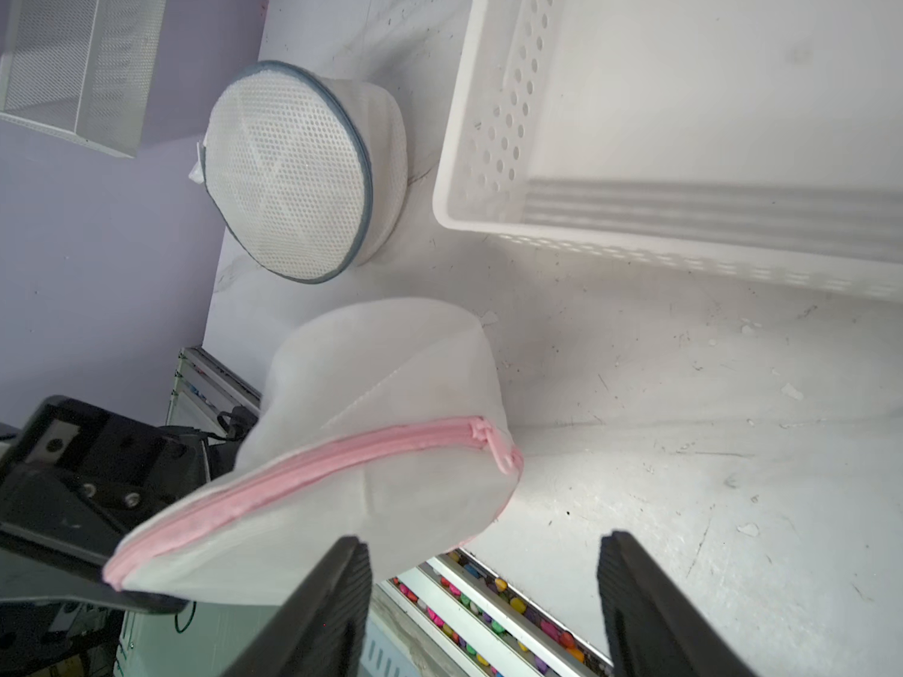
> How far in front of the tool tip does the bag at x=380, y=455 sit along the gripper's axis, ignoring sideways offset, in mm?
Approximately 42 mm.
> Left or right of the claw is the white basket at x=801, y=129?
Right.
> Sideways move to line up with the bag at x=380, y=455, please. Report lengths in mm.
Left: 35 mm.
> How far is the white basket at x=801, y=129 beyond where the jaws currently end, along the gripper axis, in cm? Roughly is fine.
Approximately 18 cm.
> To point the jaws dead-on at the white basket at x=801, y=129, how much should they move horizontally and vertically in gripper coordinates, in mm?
Right: 173 mm / up: 78 mm.
